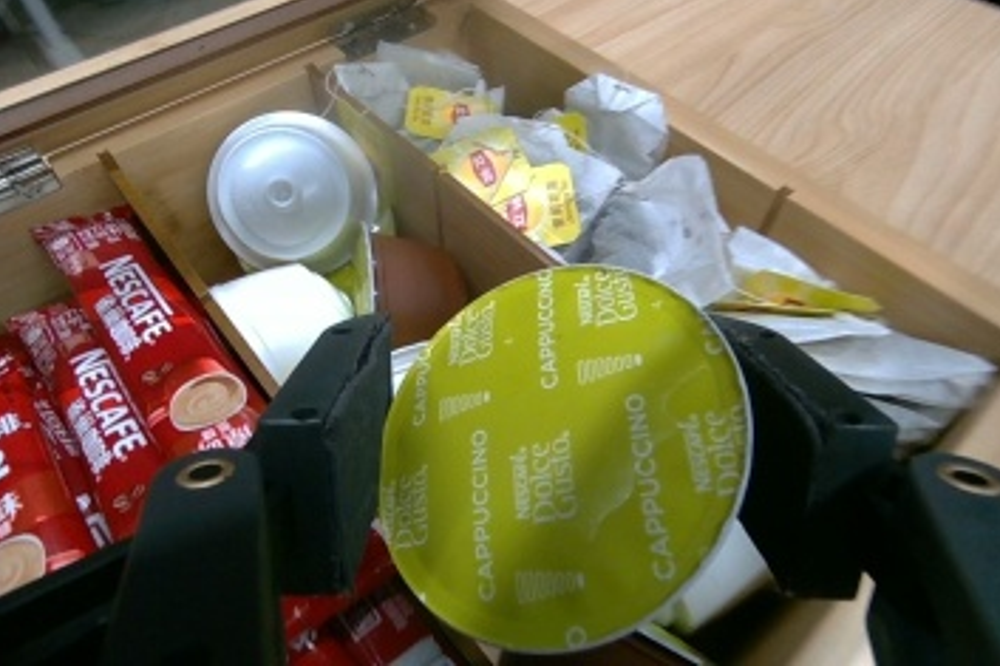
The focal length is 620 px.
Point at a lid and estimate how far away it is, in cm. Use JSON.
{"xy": [565, 460], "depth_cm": 7.1}
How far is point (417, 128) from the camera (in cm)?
20.9
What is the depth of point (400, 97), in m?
0.217
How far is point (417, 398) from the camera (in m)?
0.083
